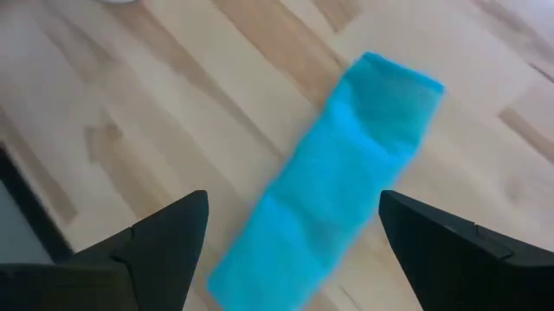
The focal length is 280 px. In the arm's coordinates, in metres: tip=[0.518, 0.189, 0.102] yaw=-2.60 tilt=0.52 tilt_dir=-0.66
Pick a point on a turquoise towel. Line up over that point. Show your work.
Turquoise towel: at (333, 180)
Going straight down, the gripper lands at: (318, 198)
Gap right in the picture ≈ 0.010 m
Gap up in the picture ≈ 0.013 m
Picture right, in the arm's axes = (cos(yaw), sin(yaw)) = (cos(-2.60), sin(-2.60)) = (-0.857, -0.516)
Picture up, in the arm's axes = (-sin(yaw), cos(yaw)) = (0.516, -0.857)
Move = gap right · picture right + gap up · picture up = 0.010 · (-0.857, -0.516) + 0.013 · (0.516, -0.857) = (-0.002, -0.016) m
Target = tip + move = (0.518, 0.189) + (-0.002, -0.016) = (0.516, 0.173) m
Length of the move = √((-0.002)² + (-0.016)²) = 0.016 m
Lined up before the move (within 0.02 m)? 0.016 < 0.02, so yes
